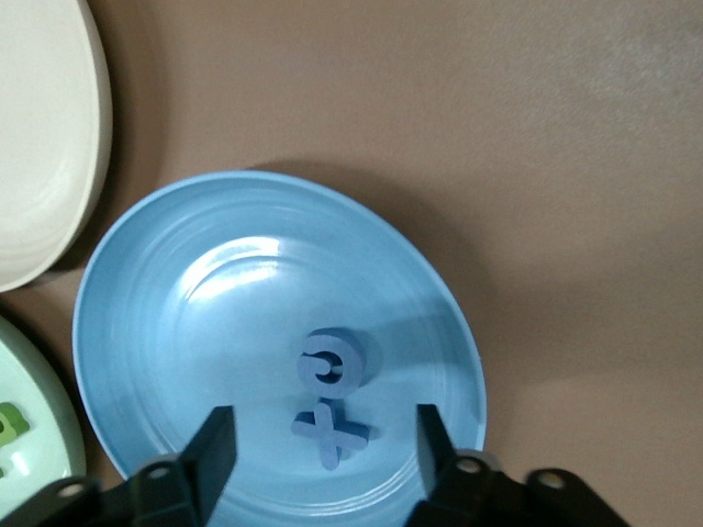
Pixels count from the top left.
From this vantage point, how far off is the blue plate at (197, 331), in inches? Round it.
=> About 9 inches
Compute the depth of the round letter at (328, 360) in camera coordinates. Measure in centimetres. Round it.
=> About 19 centimetres
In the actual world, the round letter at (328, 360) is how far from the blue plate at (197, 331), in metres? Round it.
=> About 0.07 metres
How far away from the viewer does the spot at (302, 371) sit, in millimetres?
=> About 196 millimetres
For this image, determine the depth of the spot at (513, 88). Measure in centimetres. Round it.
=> About 16 centimetres
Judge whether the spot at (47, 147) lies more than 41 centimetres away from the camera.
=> No
